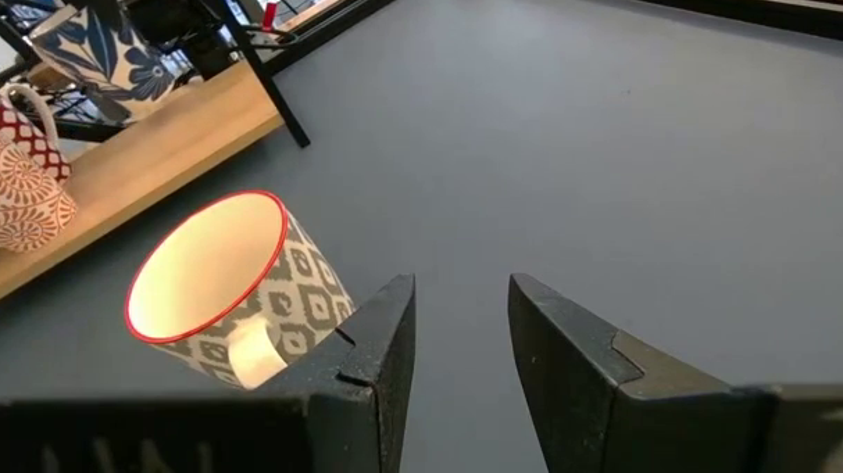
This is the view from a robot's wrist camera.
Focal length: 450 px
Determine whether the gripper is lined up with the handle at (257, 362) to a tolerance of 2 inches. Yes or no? No.
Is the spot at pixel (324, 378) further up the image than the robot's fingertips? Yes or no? No.
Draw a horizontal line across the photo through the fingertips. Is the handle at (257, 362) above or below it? Below.
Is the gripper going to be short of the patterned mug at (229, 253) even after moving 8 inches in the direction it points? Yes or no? No.
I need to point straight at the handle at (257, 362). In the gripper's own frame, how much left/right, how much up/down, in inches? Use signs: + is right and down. [-3.1, 2.2]
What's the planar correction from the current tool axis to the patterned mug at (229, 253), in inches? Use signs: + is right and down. [-4.4, 1.4]
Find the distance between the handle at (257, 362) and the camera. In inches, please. 6.9
